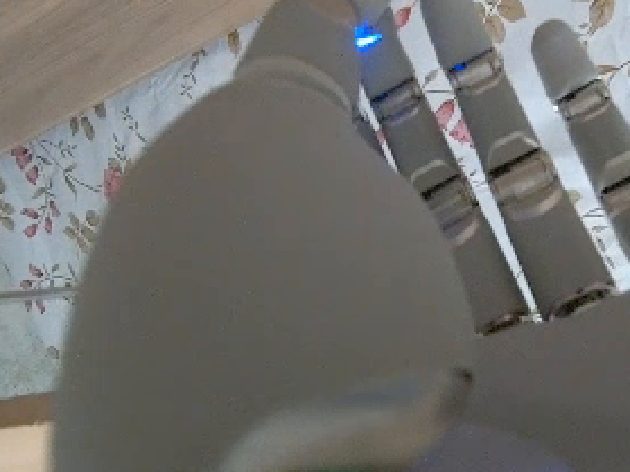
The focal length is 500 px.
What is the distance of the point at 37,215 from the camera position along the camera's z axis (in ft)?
2.537

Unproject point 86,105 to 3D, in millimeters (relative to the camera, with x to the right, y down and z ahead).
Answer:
(-238, -134, 615)

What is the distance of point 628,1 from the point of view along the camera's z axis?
1.063 feet

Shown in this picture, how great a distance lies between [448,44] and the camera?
5.08 inches

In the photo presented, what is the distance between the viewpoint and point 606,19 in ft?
1.102

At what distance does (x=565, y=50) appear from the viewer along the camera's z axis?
12.6cm

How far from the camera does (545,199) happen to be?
0.386ft

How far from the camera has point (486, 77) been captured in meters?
0.125

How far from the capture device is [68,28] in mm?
413

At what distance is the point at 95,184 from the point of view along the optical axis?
2.283 ft
